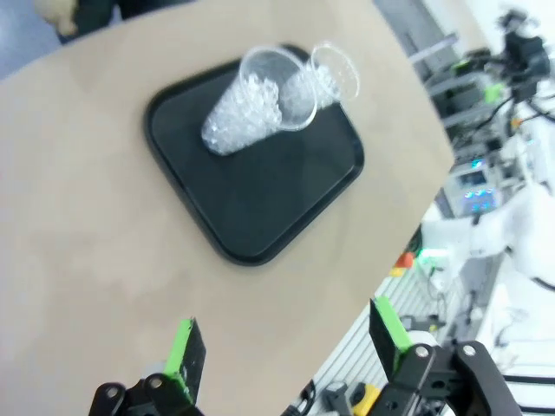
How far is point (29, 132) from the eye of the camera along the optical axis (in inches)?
10.79

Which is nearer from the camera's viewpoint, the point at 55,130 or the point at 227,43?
the point at 55,130

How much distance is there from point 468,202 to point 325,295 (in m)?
2.540

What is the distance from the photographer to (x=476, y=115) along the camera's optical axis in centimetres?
181.0

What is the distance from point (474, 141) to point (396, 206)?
77.04 inches

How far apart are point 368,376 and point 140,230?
62.7cm

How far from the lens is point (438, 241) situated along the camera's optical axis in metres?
0.793

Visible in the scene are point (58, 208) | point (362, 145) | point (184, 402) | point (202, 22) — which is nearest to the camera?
point (184, 402)

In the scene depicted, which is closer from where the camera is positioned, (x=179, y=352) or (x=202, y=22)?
(x=179, y=352)

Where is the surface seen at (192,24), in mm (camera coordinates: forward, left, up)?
(411, 134, 291)

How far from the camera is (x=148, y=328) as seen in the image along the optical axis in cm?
32.7

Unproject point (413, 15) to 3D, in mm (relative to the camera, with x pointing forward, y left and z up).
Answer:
(2783, -1493, 2209)

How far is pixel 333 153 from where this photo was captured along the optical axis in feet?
1.740

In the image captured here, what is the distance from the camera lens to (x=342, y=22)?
2.015 feet

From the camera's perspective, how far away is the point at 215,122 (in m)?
0.351

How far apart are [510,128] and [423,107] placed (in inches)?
67.34

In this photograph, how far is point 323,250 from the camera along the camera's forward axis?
492 millimetres

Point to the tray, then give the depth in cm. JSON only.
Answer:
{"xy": [277, 195], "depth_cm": 45.6}
